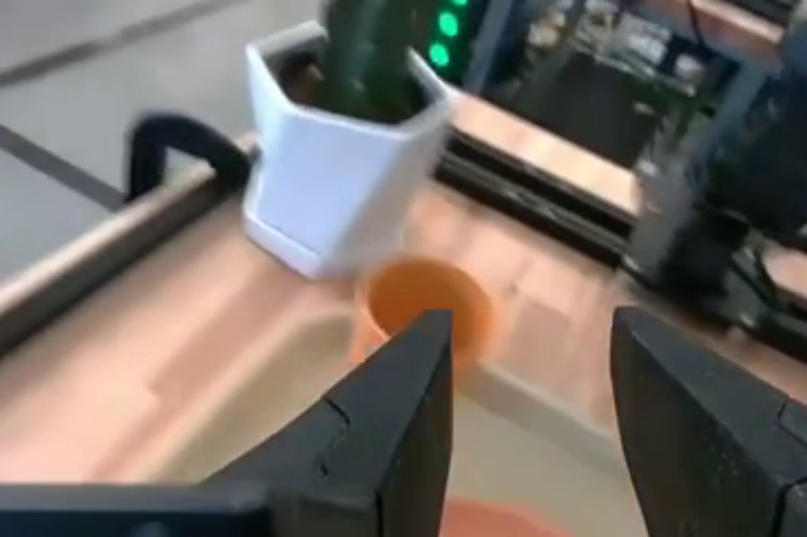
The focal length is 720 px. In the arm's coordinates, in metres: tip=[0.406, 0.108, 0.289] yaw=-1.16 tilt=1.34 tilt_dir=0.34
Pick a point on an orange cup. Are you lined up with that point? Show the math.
Orange cup: pixel (418, 286)
Where the gripper would land if lowered straight down: below the image
Error right in the image ≈ 0.010 m
Error up in the image ≈ 0.239 m
Image right, in the arm's axes = (cos(yaw), sin(yaw)) = (cos(-1.16), sin(-1.16)) = (0.399, -0.917)
Image up, in the arm's axes = (-sin(yaw), cos(yaw)) = (0.917, 0.399)
Move = error right * image right + error up * image up = 0.010 * (0.399, -0.917) + 0.239 * (0.917, 0.399) = (0.223, 0.086) m
Target = tip + move = (0.406, 0.108) + (0.223, 0.086) = (0.629, 0.194) m
Distance to move = sqrt(0.223^2 + 0.086^2) = 0.239 m
Lined up (within 0.02 m)? 0.239 >= 0.02, so no
